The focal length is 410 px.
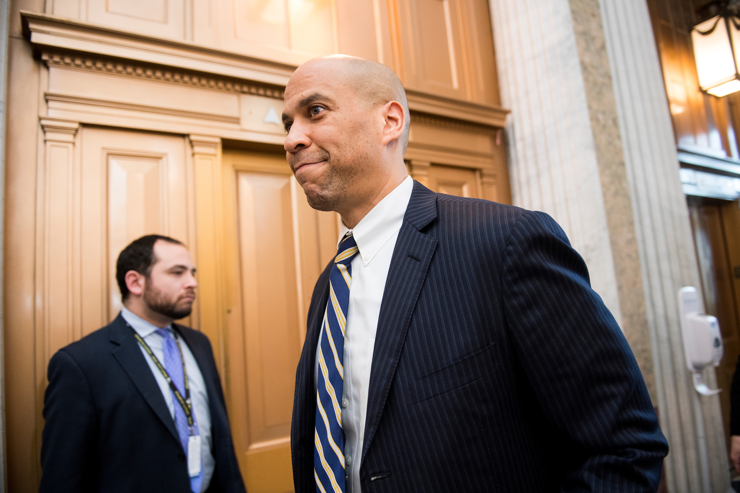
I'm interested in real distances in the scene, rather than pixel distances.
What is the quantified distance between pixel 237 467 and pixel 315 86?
6.66ft

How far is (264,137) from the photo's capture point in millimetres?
2768

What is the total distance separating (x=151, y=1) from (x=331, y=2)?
1257mm

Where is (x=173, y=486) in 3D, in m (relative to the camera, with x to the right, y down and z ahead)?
(-0.92, 1.12, 1.90)

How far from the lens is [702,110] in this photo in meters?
4.23

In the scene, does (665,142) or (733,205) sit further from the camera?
(733,205)

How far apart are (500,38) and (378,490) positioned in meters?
4.00

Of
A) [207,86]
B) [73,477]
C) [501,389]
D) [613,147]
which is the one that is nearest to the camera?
[501,389]

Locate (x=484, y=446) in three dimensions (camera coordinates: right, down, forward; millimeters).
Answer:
(235, 410, 837)

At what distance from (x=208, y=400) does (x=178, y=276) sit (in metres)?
0.71

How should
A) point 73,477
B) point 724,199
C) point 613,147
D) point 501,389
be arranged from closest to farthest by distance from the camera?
point 501,389, point 73,477, point 613,147, point 724,199

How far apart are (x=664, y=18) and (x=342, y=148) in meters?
4.82

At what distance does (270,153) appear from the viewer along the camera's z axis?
9.70 ft

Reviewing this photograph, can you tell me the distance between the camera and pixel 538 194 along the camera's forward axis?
11.3 feet

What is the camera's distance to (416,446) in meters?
0.84

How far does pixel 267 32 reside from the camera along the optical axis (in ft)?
9.39

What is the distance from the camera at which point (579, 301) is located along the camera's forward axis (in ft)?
2.70

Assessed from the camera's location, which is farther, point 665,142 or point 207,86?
point 665,142

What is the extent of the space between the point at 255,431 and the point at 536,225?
7.64ft

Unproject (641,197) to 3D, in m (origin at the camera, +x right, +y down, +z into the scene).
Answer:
(2.07, -0.38, 3.12)

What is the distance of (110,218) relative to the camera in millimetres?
2316

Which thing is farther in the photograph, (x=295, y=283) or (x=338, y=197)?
(x=295, y=283)

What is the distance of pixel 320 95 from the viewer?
1.10 meters
